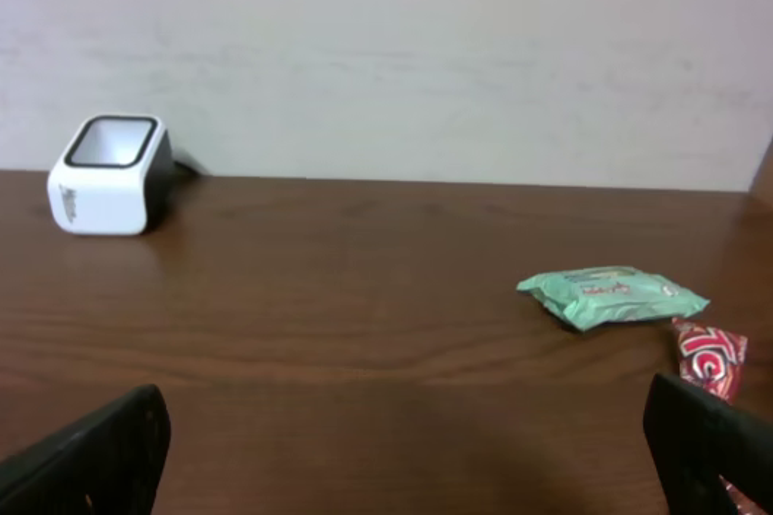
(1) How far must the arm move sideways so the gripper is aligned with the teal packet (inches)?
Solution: right 6.1
